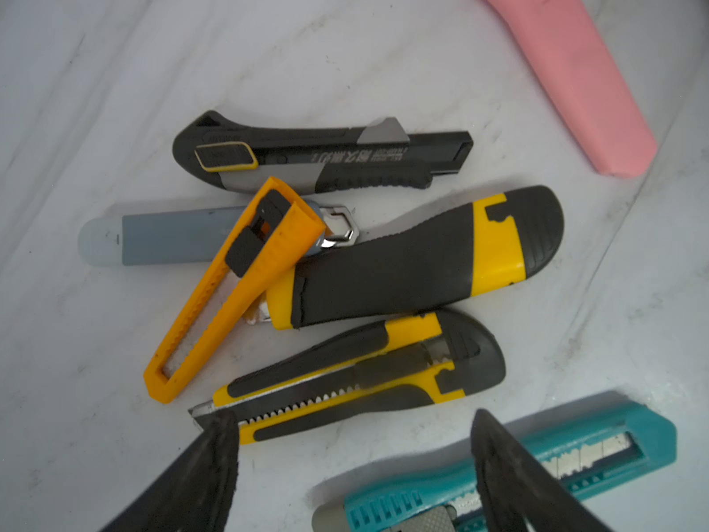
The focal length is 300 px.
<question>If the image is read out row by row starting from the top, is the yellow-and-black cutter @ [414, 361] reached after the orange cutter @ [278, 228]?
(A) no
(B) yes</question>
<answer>B</answer>
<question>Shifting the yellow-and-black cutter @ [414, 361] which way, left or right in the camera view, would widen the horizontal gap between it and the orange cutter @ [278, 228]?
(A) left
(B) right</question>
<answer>B</answer>
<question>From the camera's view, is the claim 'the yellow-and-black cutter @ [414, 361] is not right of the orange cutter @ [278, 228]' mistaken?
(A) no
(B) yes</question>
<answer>B</answer>
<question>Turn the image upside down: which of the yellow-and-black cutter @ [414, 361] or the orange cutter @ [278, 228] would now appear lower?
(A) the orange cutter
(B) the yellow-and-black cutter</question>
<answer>A</answer>
